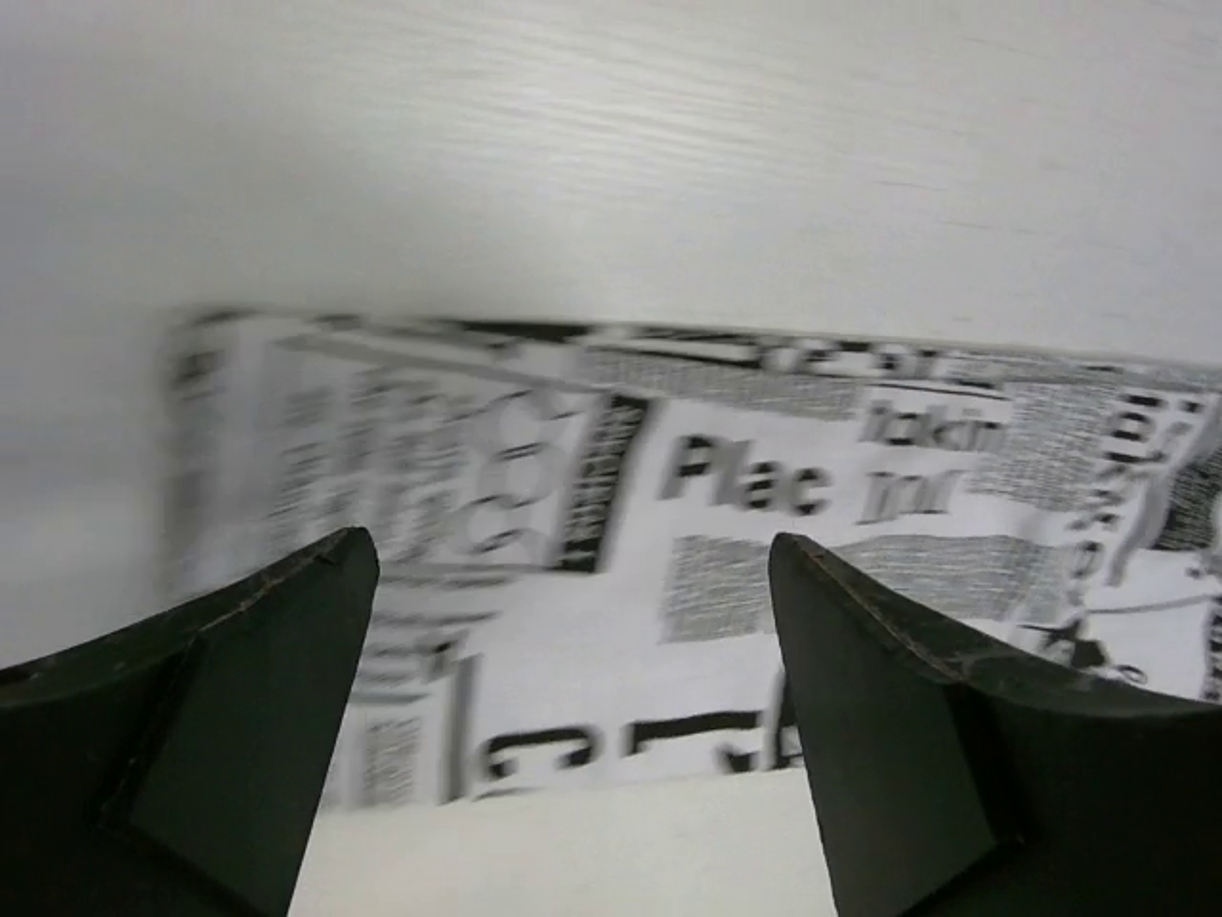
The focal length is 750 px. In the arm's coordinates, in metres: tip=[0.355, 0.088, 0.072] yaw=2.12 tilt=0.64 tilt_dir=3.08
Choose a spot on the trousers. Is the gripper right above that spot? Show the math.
Trousers: pixel (631, 554)
Spot straight below the gripper: (492, 456)
Gap right in the image ≈ 0.041 m
Gap up in the image ≈ -0.038 m
Image right, in the arm's axes = (cos(yaw), sin(yaw)) = (cos(2.12), sin(2.12)) = (-0.522, 0.853)
Image up, in the arm's axes = (-sin(yaw), cos(yaw)) = (-0.853, -0.522)
Move = gap right × image right + gap up × image up = 0.041 × (-0.522, 0.853) + (-0.038) × (-0.853, -0.522) = (0.011, 0.055) m
Target = tip + move = (0.355, 0.088) + (0.011, 0.055) = (0.366, 0.143) m
Distance to move = √(0.011² + 0.055²) = 0.056 m
Lined up (within 0.02 m)? 0.056 ≥ 0.02, so no
